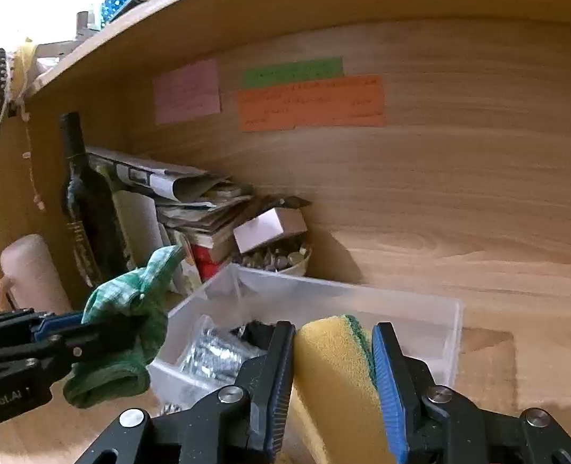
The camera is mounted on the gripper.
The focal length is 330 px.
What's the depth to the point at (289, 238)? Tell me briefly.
It's about 17.1 inches away.
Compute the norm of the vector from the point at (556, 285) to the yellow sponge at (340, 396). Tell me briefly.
It's about 15.6 inches.
